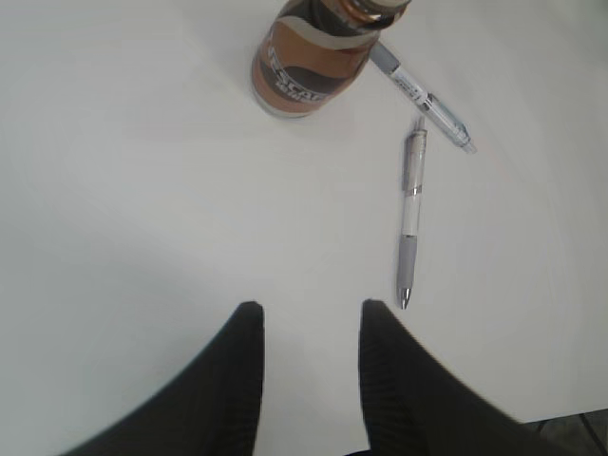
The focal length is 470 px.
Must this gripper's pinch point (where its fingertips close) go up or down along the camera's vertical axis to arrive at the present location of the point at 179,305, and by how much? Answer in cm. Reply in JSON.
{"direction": "down", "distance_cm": 2.9}

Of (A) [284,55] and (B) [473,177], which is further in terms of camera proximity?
(B) [473,177]

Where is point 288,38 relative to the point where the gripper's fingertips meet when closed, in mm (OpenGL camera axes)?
(-11, 125, -130)

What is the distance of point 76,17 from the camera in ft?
0.973

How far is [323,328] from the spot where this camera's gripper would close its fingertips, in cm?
22.5

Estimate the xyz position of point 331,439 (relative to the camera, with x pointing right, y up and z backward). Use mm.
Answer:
(19, -162, -336)

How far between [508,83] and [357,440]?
31.7 centimetres

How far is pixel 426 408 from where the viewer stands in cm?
7.3

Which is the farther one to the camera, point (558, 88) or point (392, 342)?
point (558, 88)

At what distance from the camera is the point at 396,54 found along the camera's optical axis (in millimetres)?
373

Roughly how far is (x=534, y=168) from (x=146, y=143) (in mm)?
321

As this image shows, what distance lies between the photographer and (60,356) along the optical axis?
0.924 ft

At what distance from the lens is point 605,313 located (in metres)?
0.428

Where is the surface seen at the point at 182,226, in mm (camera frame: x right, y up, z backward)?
(-80, -9, -310)

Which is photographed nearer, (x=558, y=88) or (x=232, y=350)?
(x=232, y=350)

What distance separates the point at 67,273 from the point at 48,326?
0.033m

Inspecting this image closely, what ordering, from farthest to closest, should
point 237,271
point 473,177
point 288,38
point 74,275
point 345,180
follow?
1. point 473,177
2. point 345,180
3. point 237,271
4. point 74,275
5. point 288,38

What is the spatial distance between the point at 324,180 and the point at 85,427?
0.221 meters

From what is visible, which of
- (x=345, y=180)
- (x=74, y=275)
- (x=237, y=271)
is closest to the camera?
(x=74, y=275)

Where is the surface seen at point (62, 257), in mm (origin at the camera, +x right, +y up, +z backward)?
(-147, -28, -285)

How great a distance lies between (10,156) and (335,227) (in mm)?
213

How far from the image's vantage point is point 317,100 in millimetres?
289

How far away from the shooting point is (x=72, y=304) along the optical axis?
0.286 metres

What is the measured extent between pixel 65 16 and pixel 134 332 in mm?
202

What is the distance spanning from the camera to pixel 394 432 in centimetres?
8.4

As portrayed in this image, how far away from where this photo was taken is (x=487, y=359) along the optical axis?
384 millimetres

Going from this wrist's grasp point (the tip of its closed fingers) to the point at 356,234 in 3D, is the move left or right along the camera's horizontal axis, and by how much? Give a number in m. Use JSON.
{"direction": "right", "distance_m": 0.037}
